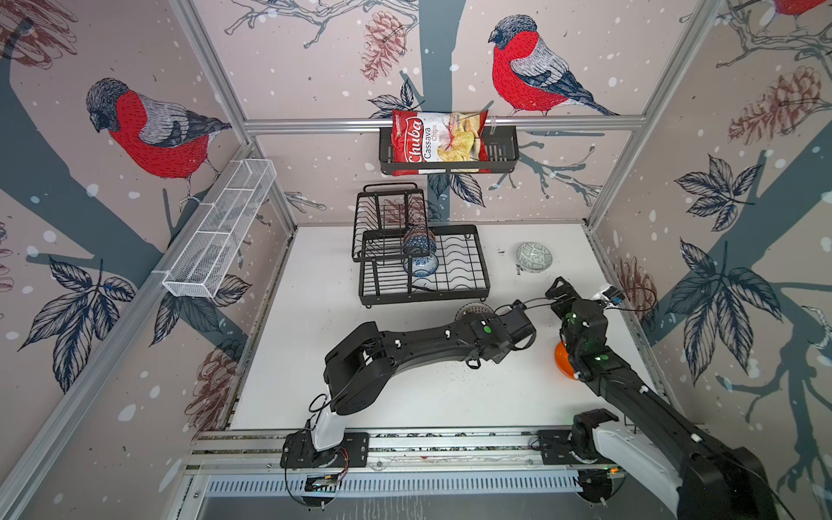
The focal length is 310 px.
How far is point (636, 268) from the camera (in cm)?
102.5
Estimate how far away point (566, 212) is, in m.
1.263
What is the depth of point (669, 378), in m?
0.893
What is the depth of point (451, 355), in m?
0.563
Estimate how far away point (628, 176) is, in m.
1.070
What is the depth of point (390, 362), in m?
0.464
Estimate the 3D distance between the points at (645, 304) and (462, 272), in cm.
57.8
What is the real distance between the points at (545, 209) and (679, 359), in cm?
63.9
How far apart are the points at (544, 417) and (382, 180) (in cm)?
89.4
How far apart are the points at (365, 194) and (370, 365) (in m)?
0.651
